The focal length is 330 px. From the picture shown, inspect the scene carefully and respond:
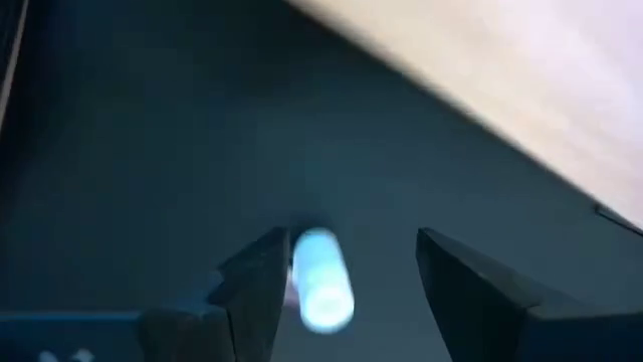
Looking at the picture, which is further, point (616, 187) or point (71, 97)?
point (616, 187)

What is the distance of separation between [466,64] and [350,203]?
0.384ft

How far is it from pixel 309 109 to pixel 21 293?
9.56 inches

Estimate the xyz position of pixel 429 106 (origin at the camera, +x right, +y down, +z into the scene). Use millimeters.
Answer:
(69, -51, 212)

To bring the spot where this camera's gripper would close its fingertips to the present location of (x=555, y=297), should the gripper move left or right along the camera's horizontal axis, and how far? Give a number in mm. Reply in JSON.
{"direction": "right", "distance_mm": 34}

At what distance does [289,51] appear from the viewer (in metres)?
0.19

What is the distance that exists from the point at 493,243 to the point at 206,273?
0.23 m

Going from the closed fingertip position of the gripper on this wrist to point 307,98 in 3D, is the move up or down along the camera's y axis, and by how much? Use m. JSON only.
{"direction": "up", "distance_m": 0.072}

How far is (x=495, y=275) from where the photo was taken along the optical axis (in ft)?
0.23

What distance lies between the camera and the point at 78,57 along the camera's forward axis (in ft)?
0.57

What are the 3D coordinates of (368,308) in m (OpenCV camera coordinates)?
(0.038, 0.107, 0.280)

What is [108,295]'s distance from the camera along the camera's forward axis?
24.0cm

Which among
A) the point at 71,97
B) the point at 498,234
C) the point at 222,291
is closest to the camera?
the point at 222,291

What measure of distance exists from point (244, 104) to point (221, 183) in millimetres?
55

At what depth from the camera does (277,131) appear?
0.21 metres

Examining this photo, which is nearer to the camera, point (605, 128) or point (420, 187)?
point (605, 128)

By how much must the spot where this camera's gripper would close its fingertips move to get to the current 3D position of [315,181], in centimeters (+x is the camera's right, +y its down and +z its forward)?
(-1.6, -2.1, 11.4)

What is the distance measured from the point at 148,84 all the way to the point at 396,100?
0.15 metres

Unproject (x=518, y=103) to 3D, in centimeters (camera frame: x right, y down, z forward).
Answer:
(10.3, -4.3, 17.0)

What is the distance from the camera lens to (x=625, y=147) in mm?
191

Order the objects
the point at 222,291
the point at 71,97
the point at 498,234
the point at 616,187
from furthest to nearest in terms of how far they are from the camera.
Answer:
the point at 498,234 → the point at 616,187 → the point at 71,97 → the point at 222,291

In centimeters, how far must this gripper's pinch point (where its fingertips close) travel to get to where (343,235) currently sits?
13.8

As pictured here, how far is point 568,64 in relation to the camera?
16.5 centimetres

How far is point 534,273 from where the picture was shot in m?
0.29

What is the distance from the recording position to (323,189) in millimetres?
227

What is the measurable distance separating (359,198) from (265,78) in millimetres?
103

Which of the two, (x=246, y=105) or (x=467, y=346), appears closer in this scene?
(x=467, y=346)
